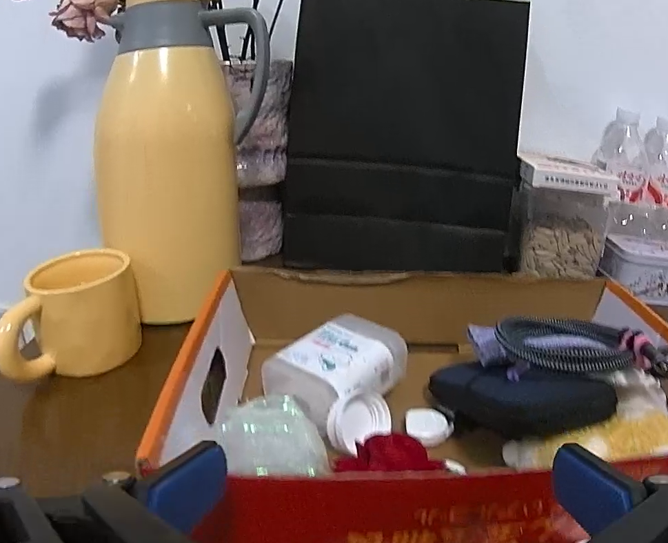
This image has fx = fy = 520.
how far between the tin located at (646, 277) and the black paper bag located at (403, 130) 32.9 centimeters
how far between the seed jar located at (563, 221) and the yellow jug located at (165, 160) 41.9 centimeters
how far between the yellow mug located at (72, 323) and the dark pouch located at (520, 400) 32.1 centimeters
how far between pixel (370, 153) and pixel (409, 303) 21.4 centimeters
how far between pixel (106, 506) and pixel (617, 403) 26.0 centimeters
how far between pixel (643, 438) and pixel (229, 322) 28.4 centimeters
